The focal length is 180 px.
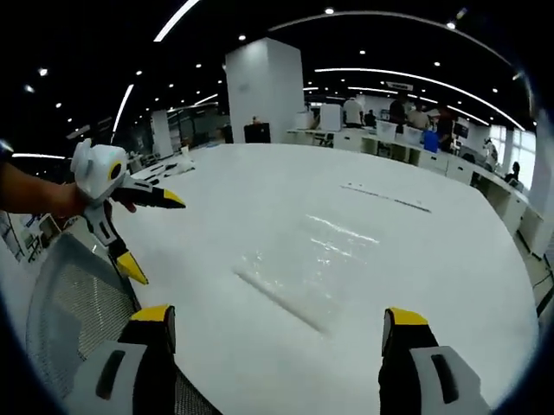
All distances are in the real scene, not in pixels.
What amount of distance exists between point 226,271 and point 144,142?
613.3cm

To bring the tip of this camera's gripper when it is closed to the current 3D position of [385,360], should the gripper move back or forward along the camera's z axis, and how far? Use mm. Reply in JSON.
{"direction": "back", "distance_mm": 72}

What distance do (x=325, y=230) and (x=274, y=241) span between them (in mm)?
103

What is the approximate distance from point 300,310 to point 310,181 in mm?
443

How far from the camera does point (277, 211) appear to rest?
1.395ft

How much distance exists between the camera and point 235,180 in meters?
0.638

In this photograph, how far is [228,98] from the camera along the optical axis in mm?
2631

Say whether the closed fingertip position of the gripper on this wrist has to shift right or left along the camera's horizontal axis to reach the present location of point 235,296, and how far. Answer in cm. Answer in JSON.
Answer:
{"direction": "left", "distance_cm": 7.0}

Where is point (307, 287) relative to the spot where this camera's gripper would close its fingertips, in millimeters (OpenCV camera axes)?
(30, 36, 113)

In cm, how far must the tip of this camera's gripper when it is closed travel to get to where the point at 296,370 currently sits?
10.2

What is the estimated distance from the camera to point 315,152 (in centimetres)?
98.3

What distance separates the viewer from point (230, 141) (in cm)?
311.0

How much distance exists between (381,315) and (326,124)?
98.34 inches

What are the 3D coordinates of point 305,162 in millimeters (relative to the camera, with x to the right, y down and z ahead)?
(129, -272, 796)

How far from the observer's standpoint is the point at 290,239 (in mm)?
333

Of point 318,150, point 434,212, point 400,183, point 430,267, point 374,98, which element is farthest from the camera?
point 374,98

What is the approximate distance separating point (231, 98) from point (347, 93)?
4090 mm

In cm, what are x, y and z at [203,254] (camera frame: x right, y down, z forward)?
(-13.4, 6.0, 31.0)

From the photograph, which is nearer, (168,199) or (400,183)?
(168,199)

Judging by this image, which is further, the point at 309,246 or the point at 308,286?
the point at 309,246

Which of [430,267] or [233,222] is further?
[233,222]

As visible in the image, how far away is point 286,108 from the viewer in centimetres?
256.7

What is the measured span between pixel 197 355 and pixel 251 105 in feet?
10.199

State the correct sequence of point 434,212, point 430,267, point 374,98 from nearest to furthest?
point 430,267
point 434,212
point 374,98

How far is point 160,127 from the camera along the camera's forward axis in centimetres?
434.3

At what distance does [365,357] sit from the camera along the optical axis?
0.469ft

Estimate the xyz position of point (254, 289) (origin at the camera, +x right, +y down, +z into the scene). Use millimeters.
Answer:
(-33, 95, 244)
